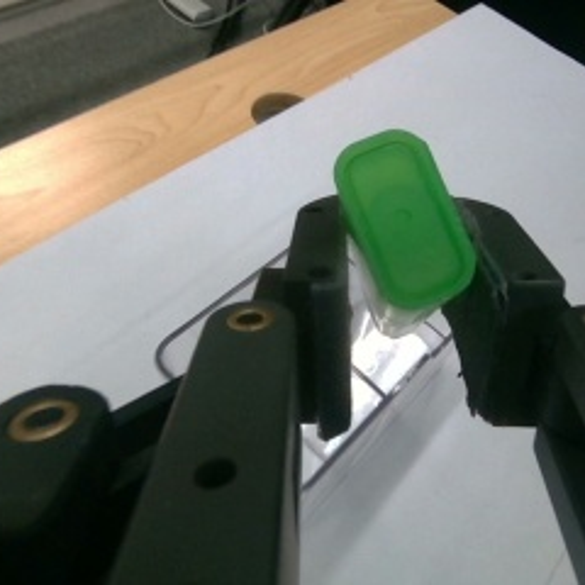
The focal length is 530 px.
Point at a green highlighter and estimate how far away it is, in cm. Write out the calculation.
Position in the image: (408, 235)
Edges: (375, 137), (433, 310)
Apparent span = sqrt((433 - 375)^2 + (310 - 137)^2) = 182 px
Physical span ≈ 3.3 cm
Depth = focal length * physical span / apparent span = 530 * 3.3 / 182 = 9.6 cm
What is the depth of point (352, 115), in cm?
38.4
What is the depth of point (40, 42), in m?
1.27
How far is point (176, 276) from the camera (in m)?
0.28
